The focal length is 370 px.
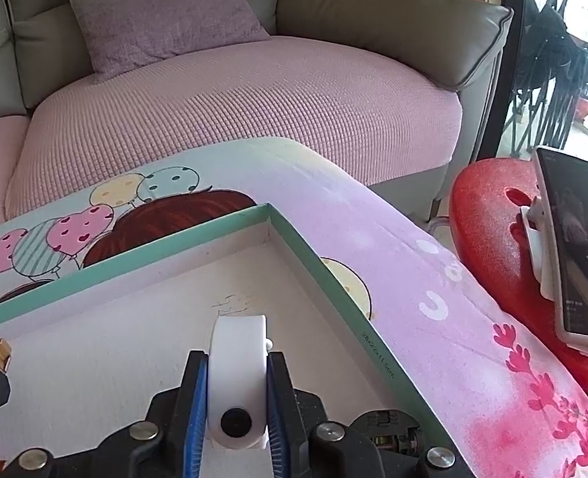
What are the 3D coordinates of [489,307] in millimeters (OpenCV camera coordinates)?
(130, 41, 213)

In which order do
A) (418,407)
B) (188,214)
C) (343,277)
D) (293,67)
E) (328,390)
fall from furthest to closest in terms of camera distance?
(293,67)
(188,214)
(343,277)
(328,390)
(418,407)

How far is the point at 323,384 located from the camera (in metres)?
0.172

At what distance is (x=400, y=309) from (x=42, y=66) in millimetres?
887

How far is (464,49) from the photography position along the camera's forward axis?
1.954 ft

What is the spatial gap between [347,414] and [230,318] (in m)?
0.082

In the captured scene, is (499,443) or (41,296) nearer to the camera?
(499,443)

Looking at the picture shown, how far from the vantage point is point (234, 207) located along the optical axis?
10.76 inches

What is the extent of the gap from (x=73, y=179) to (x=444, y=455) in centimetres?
43.4

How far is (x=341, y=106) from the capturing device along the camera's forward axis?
0.514m

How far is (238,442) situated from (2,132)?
779mm

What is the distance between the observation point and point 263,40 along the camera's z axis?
0.765 meters

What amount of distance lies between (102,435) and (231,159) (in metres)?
0.263

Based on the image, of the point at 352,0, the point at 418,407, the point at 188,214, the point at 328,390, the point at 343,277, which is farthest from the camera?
the point at 352,0

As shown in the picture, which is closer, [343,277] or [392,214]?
[343,277]

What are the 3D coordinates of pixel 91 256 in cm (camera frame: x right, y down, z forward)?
(-14.8, 1.1, 23.9)

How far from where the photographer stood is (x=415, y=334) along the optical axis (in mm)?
192

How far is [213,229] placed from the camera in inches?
8.45

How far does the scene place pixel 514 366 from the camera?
0.177 metres

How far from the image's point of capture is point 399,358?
0.180 m

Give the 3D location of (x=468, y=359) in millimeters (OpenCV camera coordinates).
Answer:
(100, 63, 180)

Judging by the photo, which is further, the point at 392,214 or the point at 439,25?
the point at 439,25

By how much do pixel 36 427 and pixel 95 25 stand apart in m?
0.749
